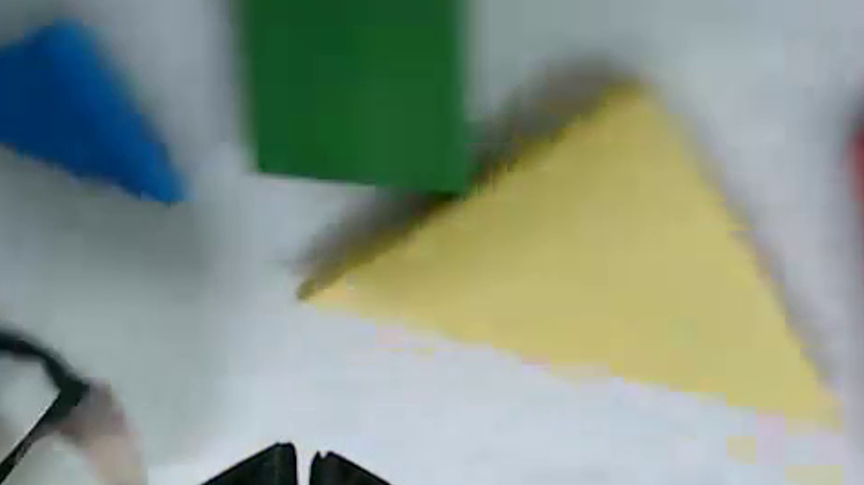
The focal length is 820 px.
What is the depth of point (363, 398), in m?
0.163
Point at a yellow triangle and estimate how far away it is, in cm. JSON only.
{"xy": [592, 275], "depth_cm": 14.0}
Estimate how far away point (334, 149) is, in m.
0.135
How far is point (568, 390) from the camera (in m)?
0.158
